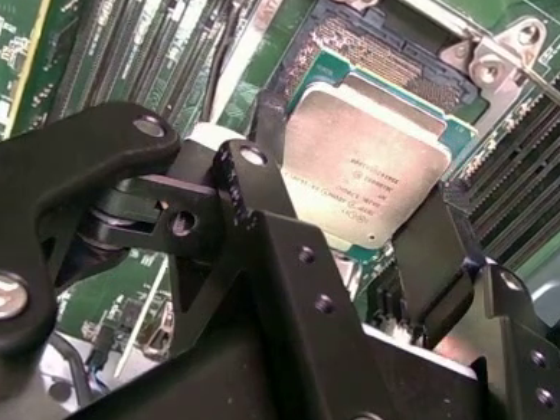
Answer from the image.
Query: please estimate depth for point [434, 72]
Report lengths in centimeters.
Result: Roughly 15.2 cm from the viewpoint.
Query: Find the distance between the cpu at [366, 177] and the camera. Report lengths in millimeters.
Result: I'd estimate 146 mm.
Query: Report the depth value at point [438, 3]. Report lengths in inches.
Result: The depth is 5.6 in.
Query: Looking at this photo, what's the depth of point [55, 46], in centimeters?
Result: Close to 13.7 cm.
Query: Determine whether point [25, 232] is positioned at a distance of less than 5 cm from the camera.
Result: No.
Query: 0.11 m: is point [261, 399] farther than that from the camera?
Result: No.
